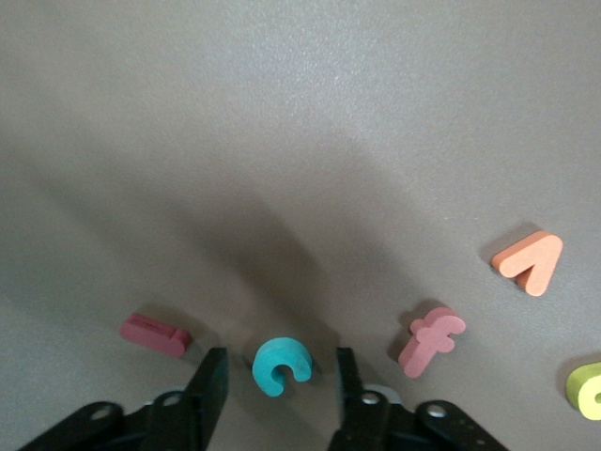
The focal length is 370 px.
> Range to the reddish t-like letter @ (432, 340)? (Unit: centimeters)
14.9cm.
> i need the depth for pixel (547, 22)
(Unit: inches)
5.0in.
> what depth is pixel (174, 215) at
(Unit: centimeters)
14.4cm.
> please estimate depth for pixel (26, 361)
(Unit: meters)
0.161m.
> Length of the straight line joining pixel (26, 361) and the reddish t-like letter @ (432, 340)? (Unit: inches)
7.0in.
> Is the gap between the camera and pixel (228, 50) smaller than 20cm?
Yes.
